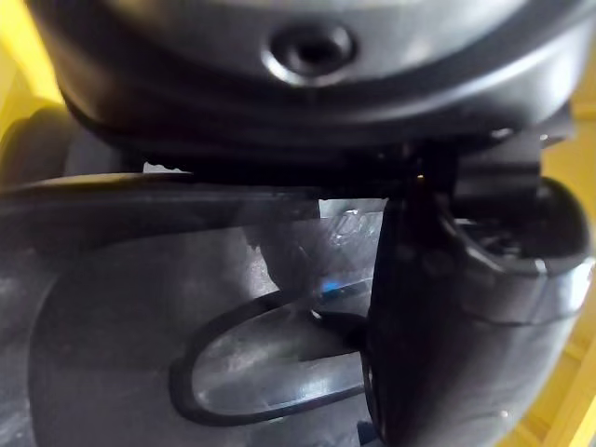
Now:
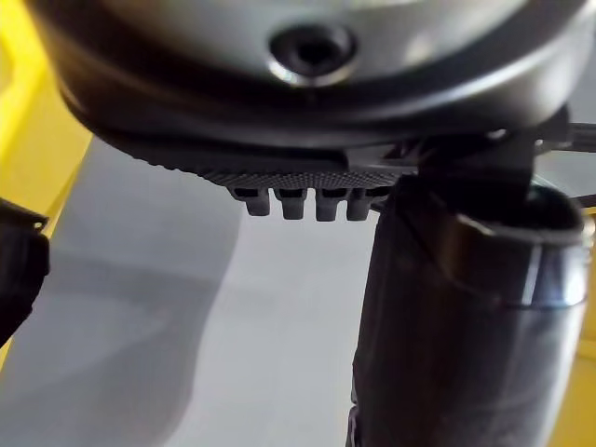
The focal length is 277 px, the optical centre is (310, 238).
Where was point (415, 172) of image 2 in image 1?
on the gripper
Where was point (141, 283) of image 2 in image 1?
hidden
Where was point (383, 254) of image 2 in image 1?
on the gripper
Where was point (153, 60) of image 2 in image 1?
on the gripper
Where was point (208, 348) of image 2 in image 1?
hidden
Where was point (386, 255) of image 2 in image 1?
on the gripper
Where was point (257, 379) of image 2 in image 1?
hidden
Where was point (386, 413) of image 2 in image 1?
on the gripper
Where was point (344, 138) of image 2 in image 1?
on the gripper
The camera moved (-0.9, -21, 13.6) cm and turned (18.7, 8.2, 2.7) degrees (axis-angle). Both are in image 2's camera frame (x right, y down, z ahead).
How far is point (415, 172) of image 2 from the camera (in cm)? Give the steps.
Match in image 1: it moves with the camera, so can't triangulate
Estimated depth ≈ 5.9 cm
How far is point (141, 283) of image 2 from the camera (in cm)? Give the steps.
Match in image 1: hidden, so can't triangulate
Estimated depth ≈ 44.7 cm
